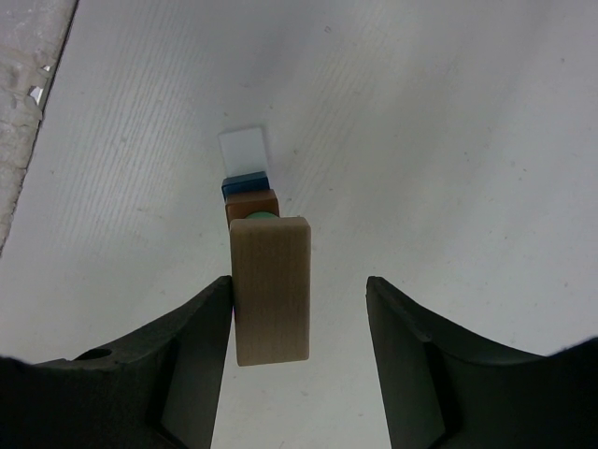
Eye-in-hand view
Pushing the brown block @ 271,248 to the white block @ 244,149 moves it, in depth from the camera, farther
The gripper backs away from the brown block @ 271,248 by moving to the right.
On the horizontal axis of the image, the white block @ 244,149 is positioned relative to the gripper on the left.
